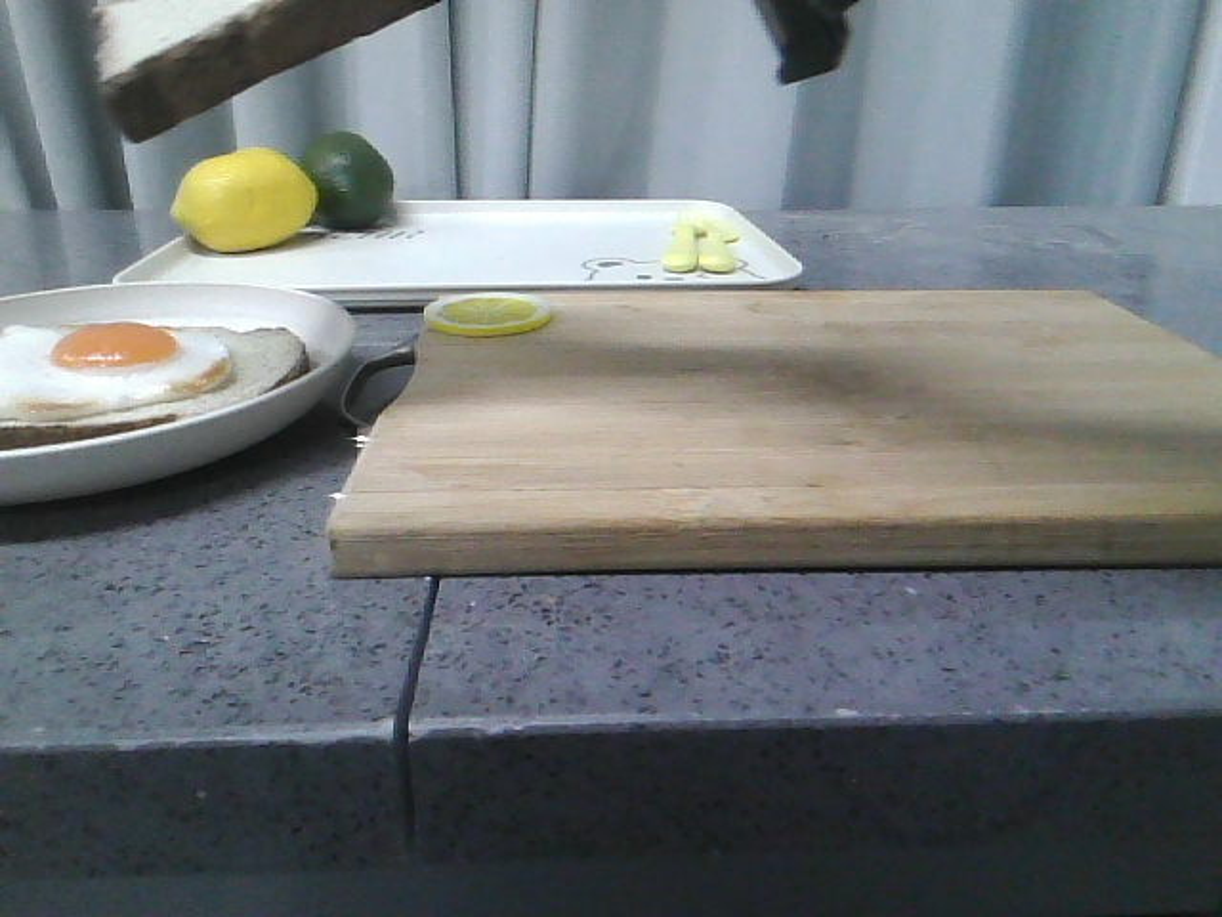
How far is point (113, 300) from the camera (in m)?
0.431
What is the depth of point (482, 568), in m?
0.257
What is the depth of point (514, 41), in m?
0.741
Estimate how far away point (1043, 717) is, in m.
0.211
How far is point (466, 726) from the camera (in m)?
0.205
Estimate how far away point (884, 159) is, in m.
0.851
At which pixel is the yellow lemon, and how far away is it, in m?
(241, 201), 0.586 m
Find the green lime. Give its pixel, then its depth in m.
(354, 176), 0.650 m
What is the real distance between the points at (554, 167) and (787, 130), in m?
0.199
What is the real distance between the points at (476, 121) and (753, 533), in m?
0.611
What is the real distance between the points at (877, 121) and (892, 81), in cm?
3.5
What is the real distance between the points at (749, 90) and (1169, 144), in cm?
36.6
